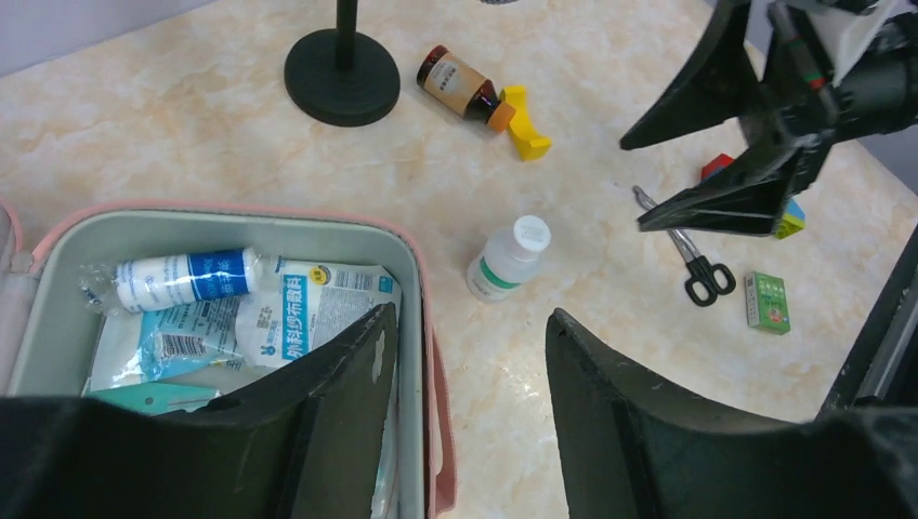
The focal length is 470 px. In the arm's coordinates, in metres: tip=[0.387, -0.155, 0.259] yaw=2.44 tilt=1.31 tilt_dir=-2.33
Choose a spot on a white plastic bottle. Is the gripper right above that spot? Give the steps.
White plastic bottle: at (505, 265)
Going straight down, the gripper lands at: (409, 397)
Offset right in the picture ≈ 0.067 m
Offset up in the picture ≈ 0.099 m
Picture right, in the arm's axes = (cos(yaw), sin(yaw)) = (cos(2.44), sin(2.44)) = (-0.764, 0.645)
Picture up, in the arm's axes = (-sin(yaw), cos(yaw)) = (-0.645, -0.764)
Move = offset right × picture right + offset up × picture up = 0.067 × (-0.764, 0.645) + 0.099 × (-0.645, -0.764) = (-0.115, -0.032) m
Target = tip + move = (0.387, -0.155) + (-0.115, -0.032) = (0.272, -0.187) m
Distance to move = √((-0.115)² + (-0.032)²) = 0.119 m
Lined up (within 0.02 m)? 0.119 ≥ 0.02, so no
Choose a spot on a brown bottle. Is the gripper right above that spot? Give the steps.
Brown bottle: at (450, 80)
Going straight down, the gripper lands at: (409, 397)
Offset right in the picture ≈ 0.026 m
Offset up in the picture ≈ 0.299 m
Picture right, in the arm's axes = (cos(yaw), sin(yaw)) = (cos(2.44), sin(2.44)) = (-0.764, 0.645)
Picture up, in the arm's axes = (-sin(yaw), cos(yaw)) = (-0.645, -0.764)
Move = offset right × picture right + offset up × picture up = 0.026 × (-0.764, 0.645) + 0.299 × (-0.645, -0.764) = (-0.213, -0.212) m
Target = tip + move = (0.387, -0.155) + (-0.213, -0.212) = (0.174, -0.367) m
Distance to move = √((-0.213)² + (-0.212)²) = 0.301 m
Lined up (within 0.02 m)? 0.301 ≥ 0.02, so no
